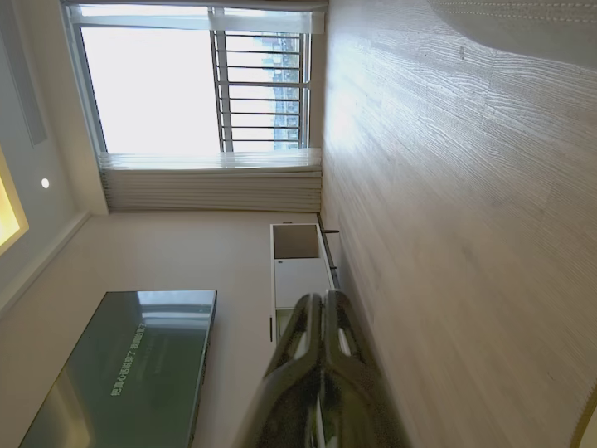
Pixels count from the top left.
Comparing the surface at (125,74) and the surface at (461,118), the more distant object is the surface at (125,74).
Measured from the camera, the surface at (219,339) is 7.6 ft away.
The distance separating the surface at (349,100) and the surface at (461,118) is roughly 4.9 ft.
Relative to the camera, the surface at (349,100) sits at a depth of 8.0 ft.
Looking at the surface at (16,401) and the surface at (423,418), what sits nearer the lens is the surface at (423,418).
